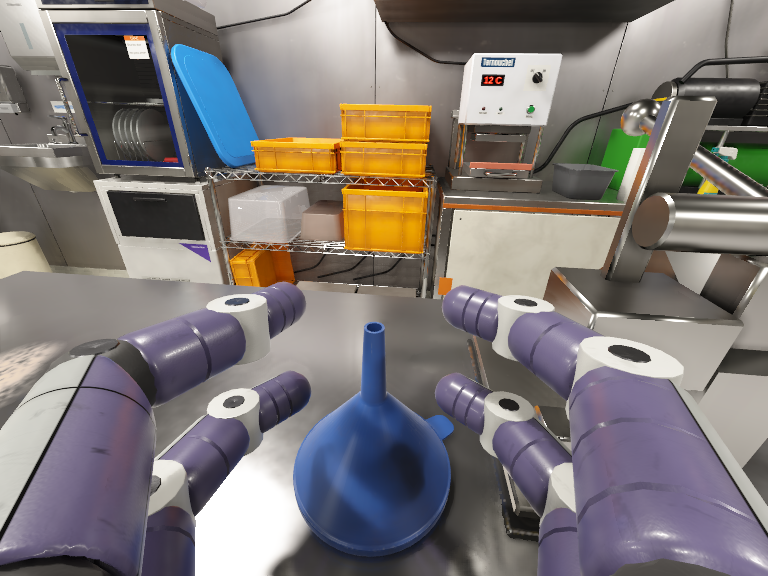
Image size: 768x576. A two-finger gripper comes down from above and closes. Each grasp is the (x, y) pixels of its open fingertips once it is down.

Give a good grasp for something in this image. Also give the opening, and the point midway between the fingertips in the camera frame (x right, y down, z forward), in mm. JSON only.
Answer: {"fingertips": [[349, 373], [398, 375]], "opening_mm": 30, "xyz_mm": [-6, 52, 194]}

